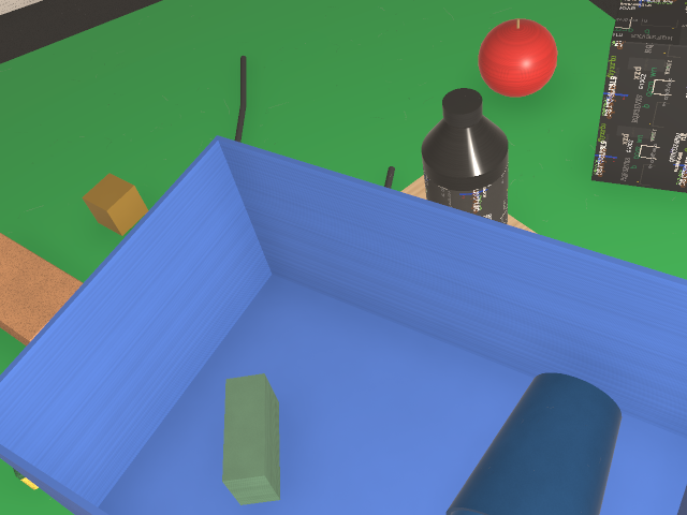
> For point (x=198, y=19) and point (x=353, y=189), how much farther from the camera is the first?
470 mm
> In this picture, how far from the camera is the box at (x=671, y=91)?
578 mm
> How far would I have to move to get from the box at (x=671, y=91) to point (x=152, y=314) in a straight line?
439 mm
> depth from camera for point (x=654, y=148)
627 mm
